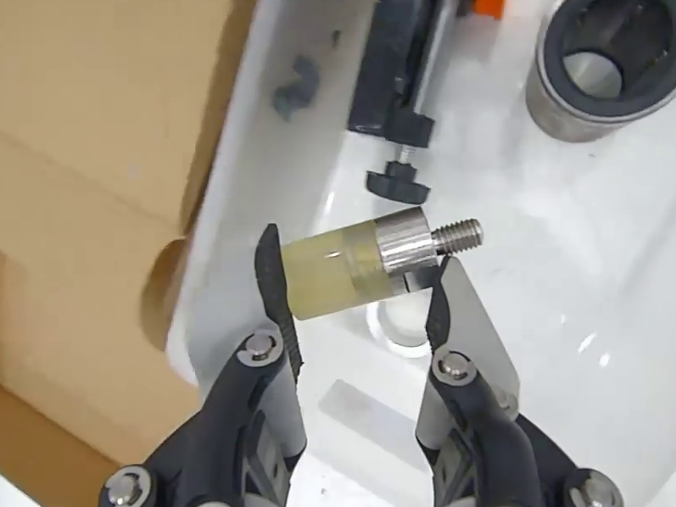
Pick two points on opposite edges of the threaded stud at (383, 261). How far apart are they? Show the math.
True size ≈ 2.6 cm
Edge pixels: (372, 219), (393, 296)
Apparent size = sqrt((393 - 372)^2 + (296 - 219)^2) = 80 px
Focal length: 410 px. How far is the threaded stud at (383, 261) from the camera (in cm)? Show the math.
Distance = focal length * true size / apparent size = 410 * 2.6 / 80 = 13.3 cm
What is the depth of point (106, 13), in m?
0.20
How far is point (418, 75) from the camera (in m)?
0.18
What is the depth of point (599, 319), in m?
0.21
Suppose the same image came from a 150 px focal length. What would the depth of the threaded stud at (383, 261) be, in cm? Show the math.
Distance = focal length * true size / apparent size = 150 * 2.6 / 80 = 4.9 cm
